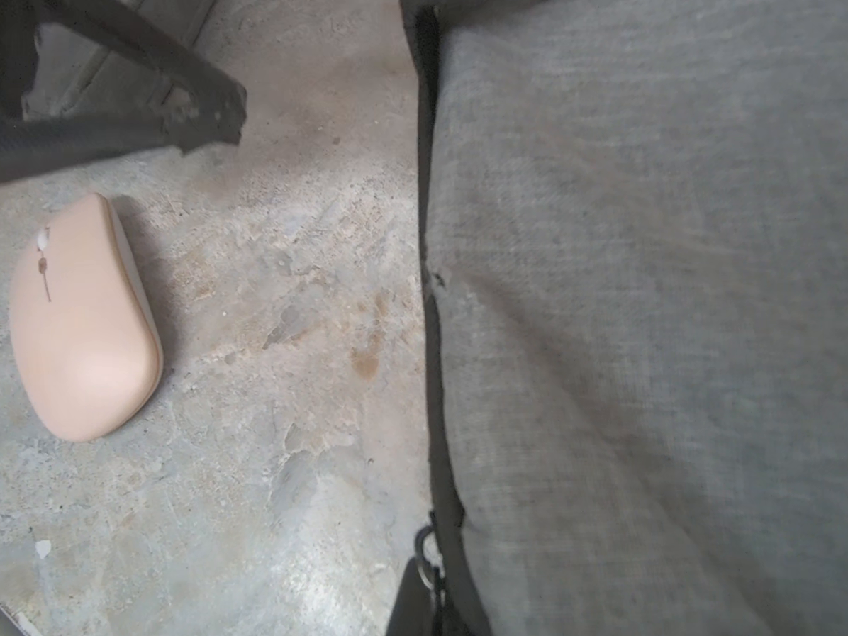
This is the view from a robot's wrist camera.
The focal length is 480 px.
Input: A card covers exactly one half of the image, right or left. Which half must it be if the pink mouse is showing? Format: JSON
Output: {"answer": "right"}
Input: After a pan to centre the pink mouse that stops halfway, on which side of centre does the pink mouse remain, right or left? Format: JSON
Output: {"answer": "left"}
